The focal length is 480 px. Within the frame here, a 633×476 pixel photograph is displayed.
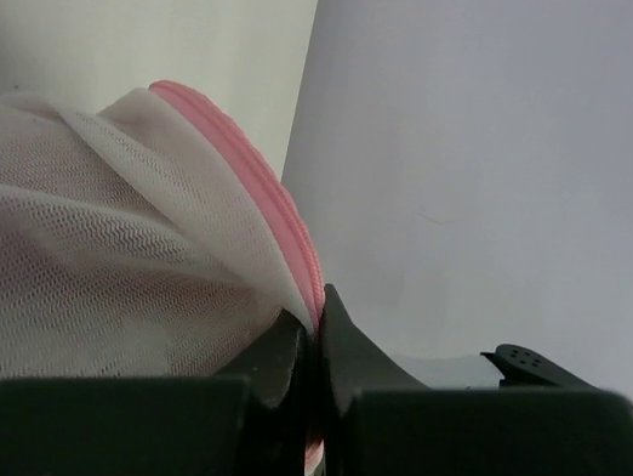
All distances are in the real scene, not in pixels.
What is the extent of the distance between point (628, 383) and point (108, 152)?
32.13 inches

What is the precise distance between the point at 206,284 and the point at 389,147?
2.052ft

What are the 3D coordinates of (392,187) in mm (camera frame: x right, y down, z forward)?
(117, -78, 735)

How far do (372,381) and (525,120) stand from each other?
0.693m

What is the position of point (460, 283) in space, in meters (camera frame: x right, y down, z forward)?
(0.223, 0.071, 0.740)

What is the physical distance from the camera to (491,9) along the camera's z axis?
662mm

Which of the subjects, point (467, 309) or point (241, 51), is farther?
point (467, 309)

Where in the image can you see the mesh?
(80, 292)

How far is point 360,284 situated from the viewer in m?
0.778

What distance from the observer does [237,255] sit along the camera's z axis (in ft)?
0.412

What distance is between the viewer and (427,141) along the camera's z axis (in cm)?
71.0

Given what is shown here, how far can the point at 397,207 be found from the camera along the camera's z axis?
0.739 metres

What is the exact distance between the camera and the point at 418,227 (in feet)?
2.420

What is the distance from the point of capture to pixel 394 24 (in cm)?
69.1

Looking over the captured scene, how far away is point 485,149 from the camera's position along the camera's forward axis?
69.5 cm

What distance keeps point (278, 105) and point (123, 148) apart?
19.09 inches

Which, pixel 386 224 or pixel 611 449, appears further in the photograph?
pixel 386 224
